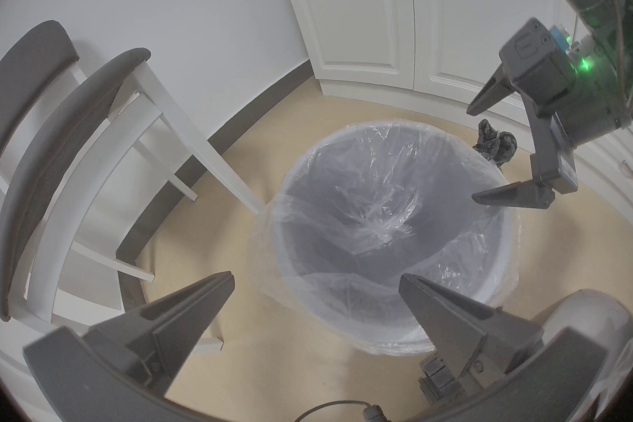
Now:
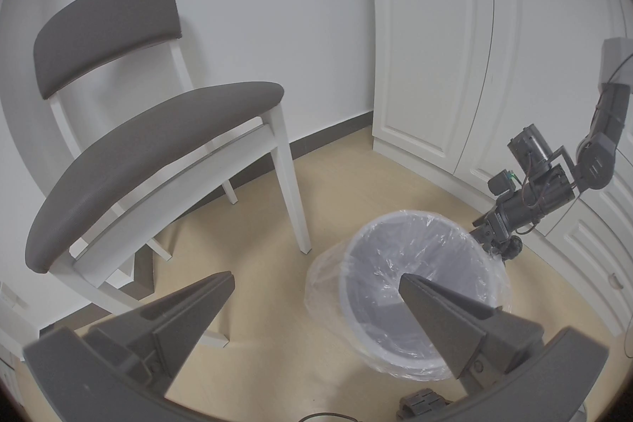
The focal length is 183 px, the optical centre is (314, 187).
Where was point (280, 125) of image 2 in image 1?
[158, 91]
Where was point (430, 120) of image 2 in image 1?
[368, 38]
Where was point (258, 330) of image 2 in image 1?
[248, 322]
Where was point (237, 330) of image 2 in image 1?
[228, 329]
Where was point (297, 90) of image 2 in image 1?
[219, 60]
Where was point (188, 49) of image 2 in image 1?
[89, 65]
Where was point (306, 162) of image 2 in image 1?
[256, 131]
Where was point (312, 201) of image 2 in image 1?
[269, 167]
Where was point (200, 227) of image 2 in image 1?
[172, 237]
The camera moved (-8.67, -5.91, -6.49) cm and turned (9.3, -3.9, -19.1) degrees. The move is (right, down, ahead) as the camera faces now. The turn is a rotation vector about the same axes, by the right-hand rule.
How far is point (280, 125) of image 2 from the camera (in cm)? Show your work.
Match in image 1: (158, 91)
Lens distortion: too large to triangulate
Depth by eye ≈ 27.0 cm
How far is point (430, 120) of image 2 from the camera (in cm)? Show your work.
Match in image 1: (368, 38)
Lens distortion: too large to triangulate
Depth by eye ≈ 55.2 cm
